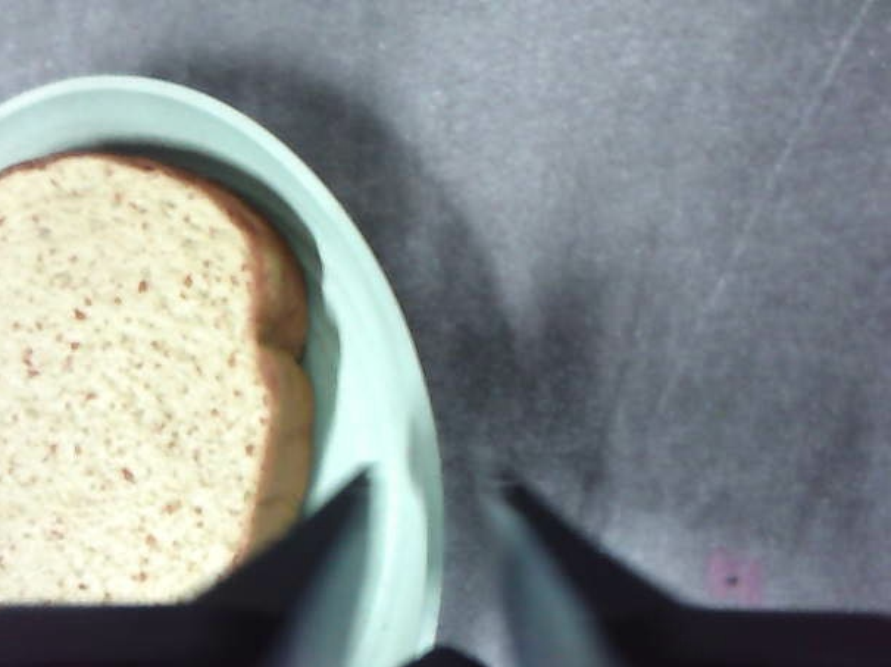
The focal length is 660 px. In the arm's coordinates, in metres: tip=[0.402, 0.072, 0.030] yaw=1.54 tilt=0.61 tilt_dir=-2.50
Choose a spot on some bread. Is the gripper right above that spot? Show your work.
Bread: at (97, 382)
Going straight down, the gripper lands at: (433, 478)
Error right in the picture ≈ -0.085 m
Error up in the picture ≈ 0.019 m
Picture right, in the arm's axes = (cos(yaw), sin(yaw)) = (cos(1.54), sin(1.54)) = (0.031, 1.000)
Picture up, in the arm's axes = (-sin(yaw), cos(yaw)) = (-1.000, 0.031)
Move = error right × picture right + error up × picture up = -0.085 × (0.031, 1.000) + 0.019 × (-1.000, 0.031) = (-0.022, -0.084) m
Goal = tip + move = (0.402, 0.072) + (-0.022, -0.084) = (0.380, -0.012) m
Length of the move = √((-0.022)² + (-0.084)²) = 0.087 m
Lined up (within 0.02 m)? 0.087 ≥ 0.02, so no
